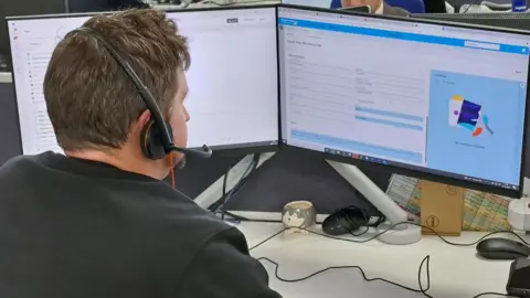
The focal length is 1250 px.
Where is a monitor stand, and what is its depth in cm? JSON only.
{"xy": [381, 205], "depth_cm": 235.9}
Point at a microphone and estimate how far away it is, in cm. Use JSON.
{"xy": [195, 151], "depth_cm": 198.0}
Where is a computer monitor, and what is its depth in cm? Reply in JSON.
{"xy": [211, 76], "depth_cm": 228.6}
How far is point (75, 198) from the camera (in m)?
1.72
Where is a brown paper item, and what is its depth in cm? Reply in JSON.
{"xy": [442, 208], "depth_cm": 231.3}
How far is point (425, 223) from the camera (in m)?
2.33
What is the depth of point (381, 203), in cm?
235.9
